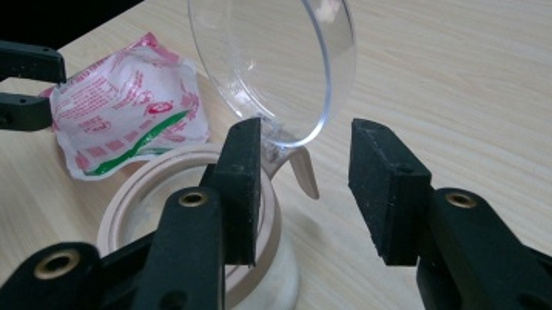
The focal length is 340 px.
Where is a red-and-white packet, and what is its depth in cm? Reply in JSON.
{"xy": [127, 107], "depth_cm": 28.9}
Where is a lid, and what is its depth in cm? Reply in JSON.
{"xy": [269, 13], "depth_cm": 13.9}
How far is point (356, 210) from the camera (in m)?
0.233
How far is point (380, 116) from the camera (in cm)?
28.6
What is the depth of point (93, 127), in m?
0.273
